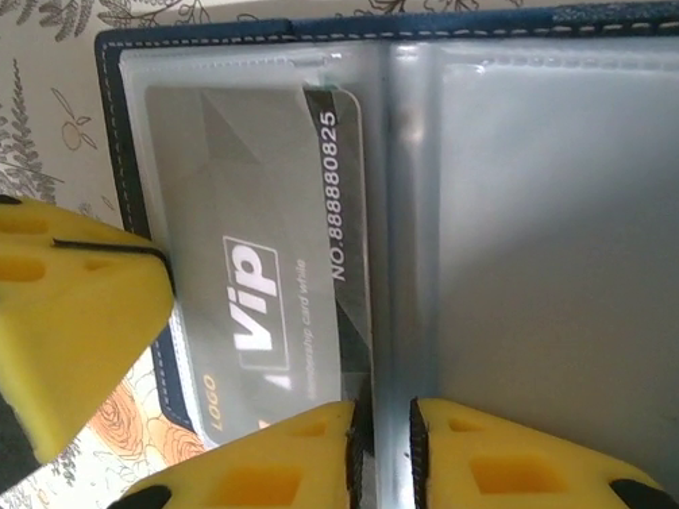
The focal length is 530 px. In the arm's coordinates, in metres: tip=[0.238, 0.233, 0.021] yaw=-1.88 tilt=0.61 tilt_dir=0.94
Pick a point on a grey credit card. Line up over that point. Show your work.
Grey credit card: pixel (236, 149)
Where the gripper would land: (387, 423)
Offset right in the picture ≈ -0.028 m
Offset up in the picture ≈ 0.047 m
Picture right, in the arm's axes = (cos(yaw), sin(yaw)) = (cos(-1.88), sin(-1.88)) = (-0.304, -0.953)
Picture up, in the arm's axes = (-sin(yaw), cos(yaw)) = (0.953, -0.304)
Move = offset right * picture right + offset up * picture up = -0.028 * (-0.304, -0.953) + 0.047 * (0.953, -0.304) = (0.053, 0.012) m
Goal = tip + move = (0.238, 0.233) + (0.053, 0.012) = (0.291, 0.245) m
Distance to move = sqrt(0.053^2 + 0.012^2) = 0.054 m
Lined up before moving (within 0.02 m)? 0.054 >= 0.02, so no
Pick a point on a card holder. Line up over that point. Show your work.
Card holder: pixel (587, 172)
Where the gripper would land: (387, 423)
Offset right in the picture ≈ 0.029 m
Offset up in the picture ≈ 0.046 m
Picture right, in the arm's axes = (cos(yaw), sin(yaw)) = (cos(-1.88), sin(-1.88)) = (-0.304, -0.953)
Picture up, in the arm's axes = (-sin(yaw), cos(yaw)) = (0.953, -0.304)
Move = offset right * picture right + offset up * picture up = 0.029 * (-0.304, -0.953) + 0.046 * (0.953, -0.304) = (0.035, -0.042) m
Goal = tip + move = (0.238, 0.233) + (0.035, -0.042) = (0.273, 0.191) m
Distance to move = sqrt(0.035^2 + (-0.042)^2) = 0.055 m
Lined up before moving (within 0.02 m)? 0.055 >= 0.02, so no
